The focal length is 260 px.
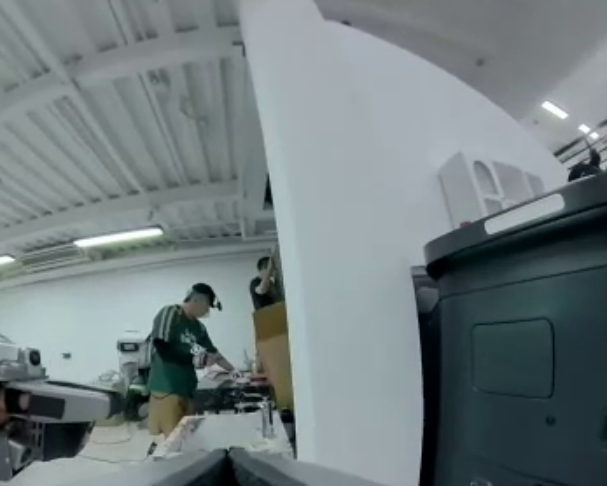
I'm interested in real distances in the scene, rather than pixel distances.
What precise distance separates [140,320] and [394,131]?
143.37 inches

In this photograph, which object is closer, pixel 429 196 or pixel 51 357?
pixel 429 196

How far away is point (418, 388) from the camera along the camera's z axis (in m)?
0.483

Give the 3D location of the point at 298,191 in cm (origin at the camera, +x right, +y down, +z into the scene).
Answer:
(-0.9, -10.7, 56.7)

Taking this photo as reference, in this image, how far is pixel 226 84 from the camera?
5.892 ft

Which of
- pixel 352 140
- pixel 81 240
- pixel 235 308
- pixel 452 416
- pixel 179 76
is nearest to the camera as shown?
pixel 452 416

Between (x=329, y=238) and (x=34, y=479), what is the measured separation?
2860 mm

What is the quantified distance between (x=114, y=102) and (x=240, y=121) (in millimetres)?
916

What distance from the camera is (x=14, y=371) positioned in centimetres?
12.8

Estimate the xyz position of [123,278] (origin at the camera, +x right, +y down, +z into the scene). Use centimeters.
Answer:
(-259.2, 40.8, 324.5)

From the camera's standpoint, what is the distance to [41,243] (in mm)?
2675

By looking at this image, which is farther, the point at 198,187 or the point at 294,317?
the point at 198,187

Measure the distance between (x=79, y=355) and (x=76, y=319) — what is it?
1.890 feet

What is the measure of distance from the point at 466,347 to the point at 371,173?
0.403 m

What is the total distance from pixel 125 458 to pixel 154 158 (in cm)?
295.4

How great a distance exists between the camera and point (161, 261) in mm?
3441

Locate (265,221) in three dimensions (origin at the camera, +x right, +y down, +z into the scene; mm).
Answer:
(-510, -306, 3649)

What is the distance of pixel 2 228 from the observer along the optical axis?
2141 mm

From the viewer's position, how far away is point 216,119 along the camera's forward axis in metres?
2.066

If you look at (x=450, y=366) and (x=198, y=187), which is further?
(x=198, y=187)

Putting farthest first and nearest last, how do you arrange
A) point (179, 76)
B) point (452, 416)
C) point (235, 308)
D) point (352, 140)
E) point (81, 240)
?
point (235, 308), point (81, 240), point (179, 76), point (352, 140), point (452, 416)

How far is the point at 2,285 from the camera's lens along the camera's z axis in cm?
252.0

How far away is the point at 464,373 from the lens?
1.492 ft
